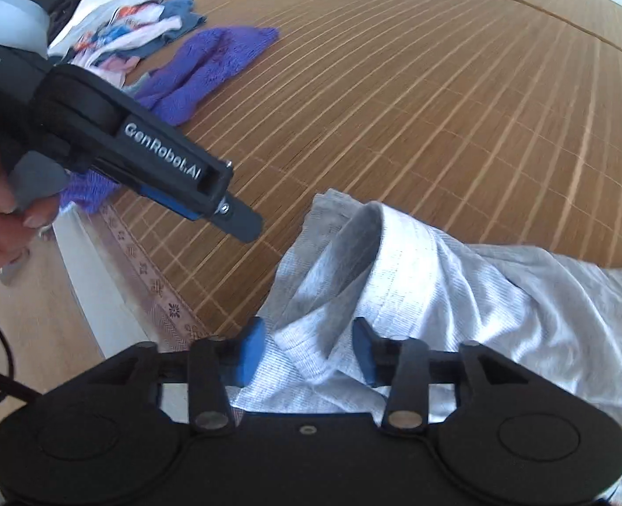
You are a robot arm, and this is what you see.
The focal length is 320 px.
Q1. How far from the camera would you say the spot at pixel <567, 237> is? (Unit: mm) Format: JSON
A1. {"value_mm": 194}

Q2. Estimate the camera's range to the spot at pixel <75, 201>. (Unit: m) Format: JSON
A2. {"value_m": 0.324}

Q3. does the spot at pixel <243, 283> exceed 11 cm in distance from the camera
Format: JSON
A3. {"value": true}

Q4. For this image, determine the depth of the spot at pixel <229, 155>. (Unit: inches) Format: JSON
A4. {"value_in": 11.8}

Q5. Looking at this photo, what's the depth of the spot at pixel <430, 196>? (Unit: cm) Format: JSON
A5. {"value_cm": 23.3}

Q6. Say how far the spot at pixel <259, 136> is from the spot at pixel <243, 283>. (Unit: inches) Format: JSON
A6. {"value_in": 6.0}

